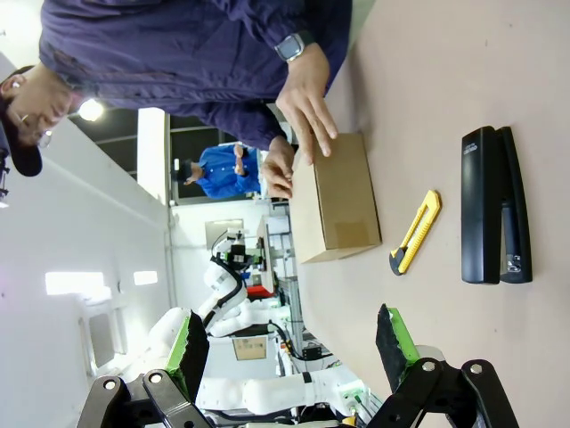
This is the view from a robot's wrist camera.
Looking at this photo, what's the depth of the spot at (423, 55) in metres?
Answer: 0.30 metres
Find the distance between the spot at (308, 397) and the camera. Answer in metres.
Answer: 0.93 metres
How far away from the viewer does the spot at (414, 324) sit in metres?
Answer: 0.38 metres
